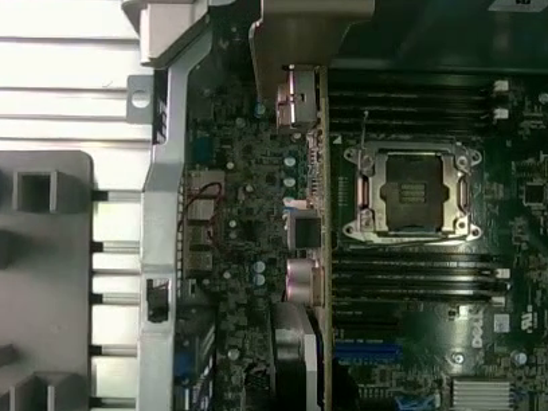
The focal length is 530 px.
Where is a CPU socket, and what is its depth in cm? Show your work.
Location: (413, 191)
Endpoints: (356, 193), (469, 193)
Size in the image = 469 − 356 = 113 px
Real size ≈ 8.3 cm
Distance from the camera = focal length × real size ÷ size in the image = 530 × 8.3 ÷ 113 = 38.9 cm
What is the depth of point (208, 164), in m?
0.387
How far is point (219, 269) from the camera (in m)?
0.387
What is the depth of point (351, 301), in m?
0.388
